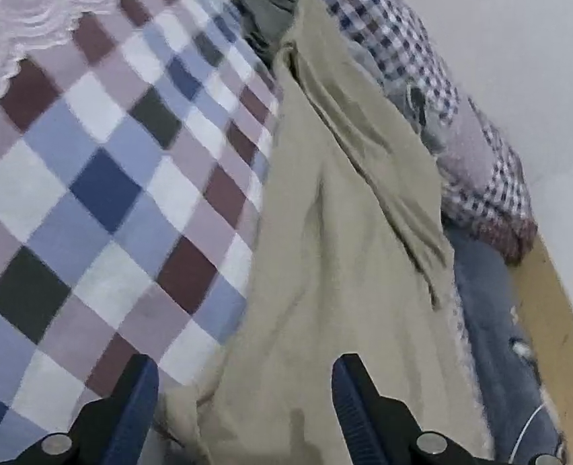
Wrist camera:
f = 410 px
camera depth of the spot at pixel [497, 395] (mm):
877
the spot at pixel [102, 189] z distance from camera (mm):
142
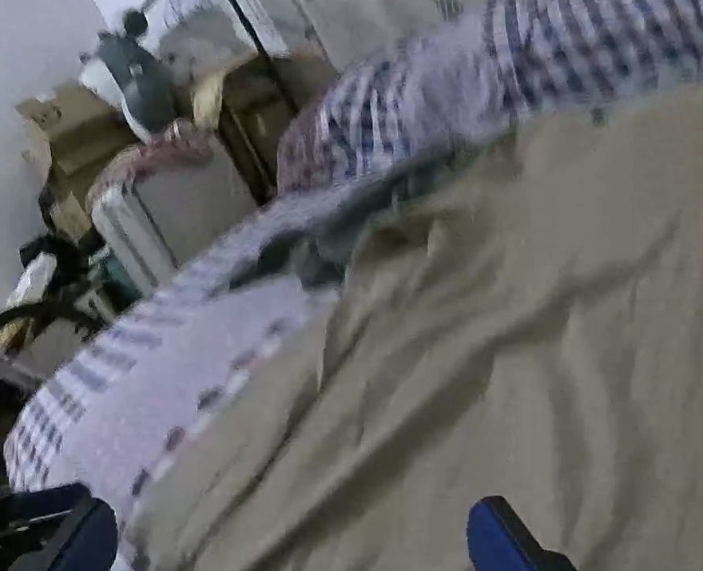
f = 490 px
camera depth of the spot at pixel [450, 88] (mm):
875
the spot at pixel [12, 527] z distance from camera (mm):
179
